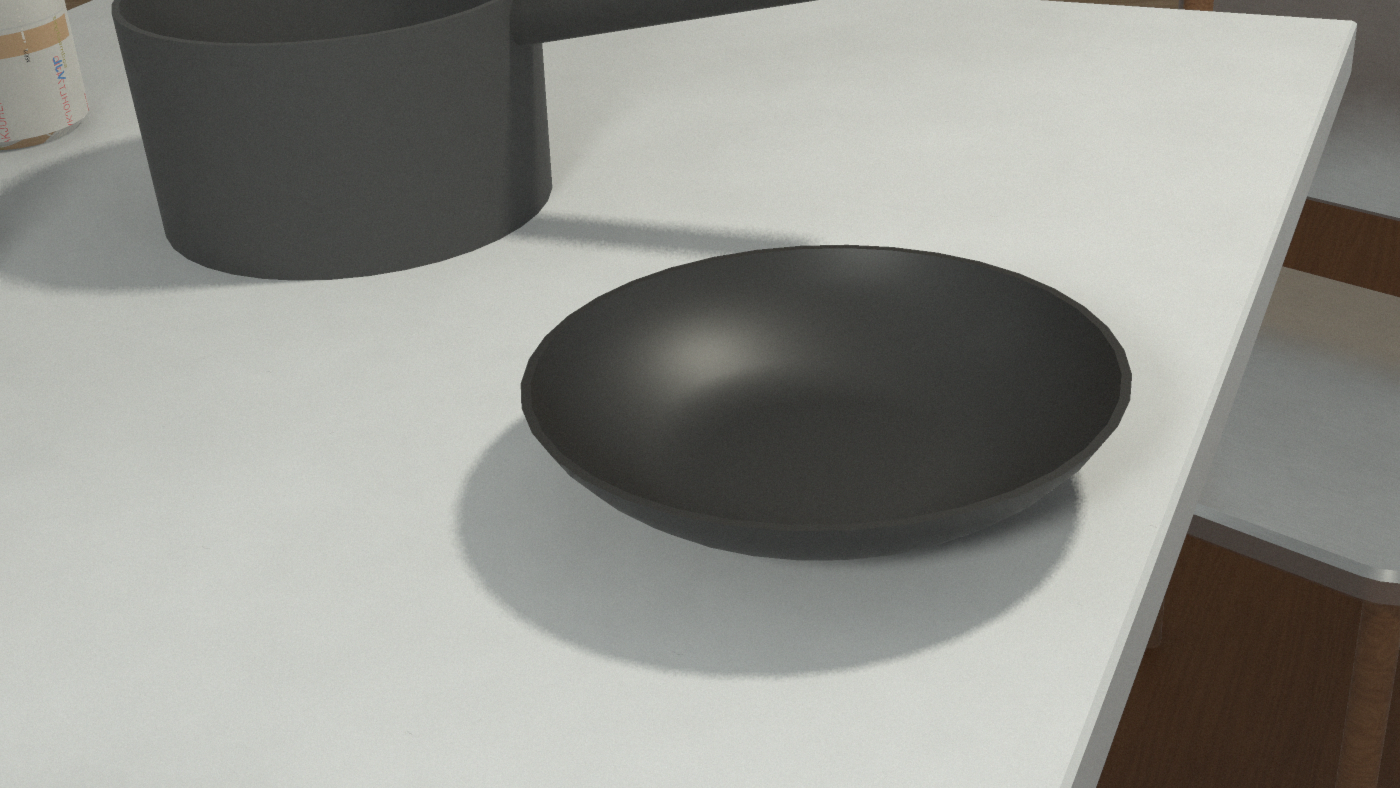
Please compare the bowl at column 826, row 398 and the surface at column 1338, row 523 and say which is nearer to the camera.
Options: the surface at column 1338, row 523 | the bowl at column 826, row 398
the bowl at column 826, row 398
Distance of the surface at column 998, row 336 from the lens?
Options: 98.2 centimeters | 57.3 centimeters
57.3 centimeters
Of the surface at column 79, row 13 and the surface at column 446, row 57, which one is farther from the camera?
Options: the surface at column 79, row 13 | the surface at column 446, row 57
the surface at column 79, row 13
